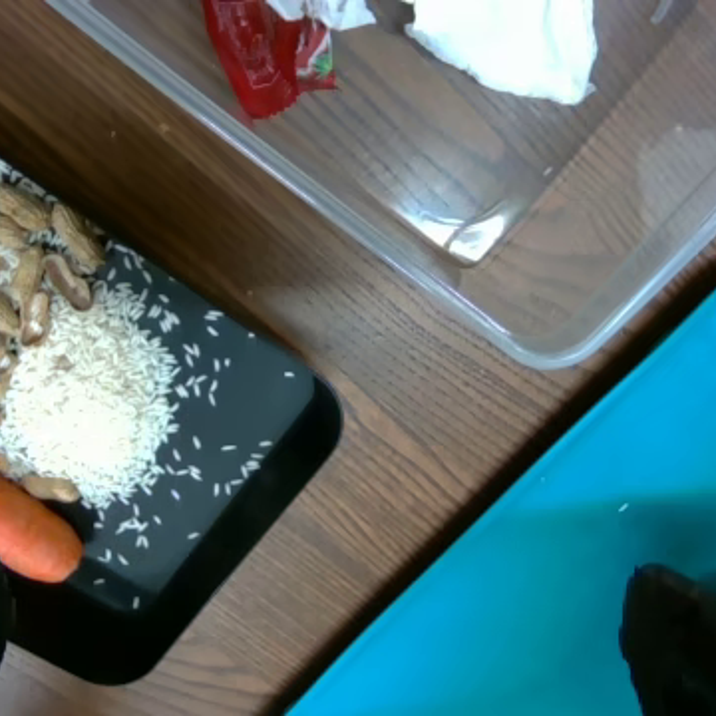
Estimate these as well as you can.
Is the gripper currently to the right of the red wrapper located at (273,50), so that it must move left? yes
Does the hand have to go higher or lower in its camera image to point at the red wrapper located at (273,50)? up
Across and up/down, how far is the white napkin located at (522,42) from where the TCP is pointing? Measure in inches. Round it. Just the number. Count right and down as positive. +3, -3
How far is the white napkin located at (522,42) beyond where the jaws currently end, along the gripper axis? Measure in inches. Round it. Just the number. 8
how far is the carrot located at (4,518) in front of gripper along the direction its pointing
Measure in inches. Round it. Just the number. 6
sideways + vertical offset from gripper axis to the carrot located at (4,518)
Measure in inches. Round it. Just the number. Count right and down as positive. -6, +5
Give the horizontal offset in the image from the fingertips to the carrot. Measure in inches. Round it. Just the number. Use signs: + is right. -6
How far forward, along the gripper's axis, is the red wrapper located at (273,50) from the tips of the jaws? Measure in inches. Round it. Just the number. 7
